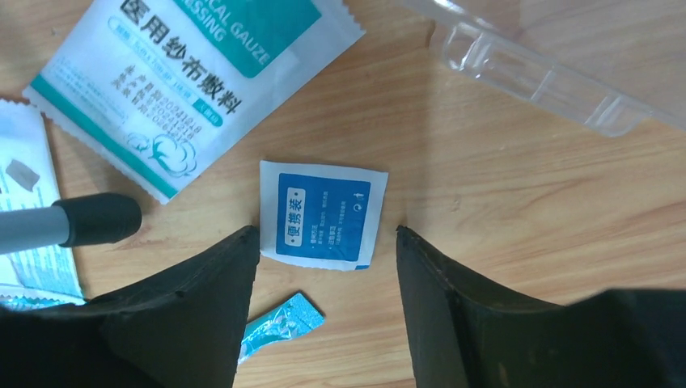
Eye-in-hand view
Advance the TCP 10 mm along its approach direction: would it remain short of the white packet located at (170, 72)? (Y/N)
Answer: Y
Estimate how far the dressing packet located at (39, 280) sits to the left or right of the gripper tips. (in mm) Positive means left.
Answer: 137
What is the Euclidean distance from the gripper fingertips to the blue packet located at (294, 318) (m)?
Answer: 0.054
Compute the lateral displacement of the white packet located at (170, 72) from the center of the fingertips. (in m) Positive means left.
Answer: 0.050
